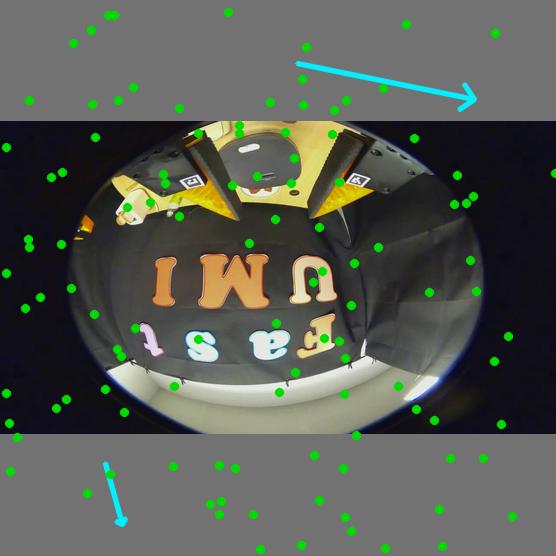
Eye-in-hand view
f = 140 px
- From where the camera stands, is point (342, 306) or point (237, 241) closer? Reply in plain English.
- Point (237, 241), I think.
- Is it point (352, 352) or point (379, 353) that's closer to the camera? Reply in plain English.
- Point (379, 353) is closest.
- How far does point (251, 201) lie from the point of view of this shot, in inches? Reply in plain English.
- Roughly 29.0 inches.
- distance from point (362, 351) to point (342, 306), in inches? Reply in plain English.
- ~20.7 inches
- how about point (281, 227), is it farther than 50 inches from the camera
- No
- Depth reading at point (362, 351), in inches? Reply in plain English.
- Point (362, 351) sits about 31.6 inches away.
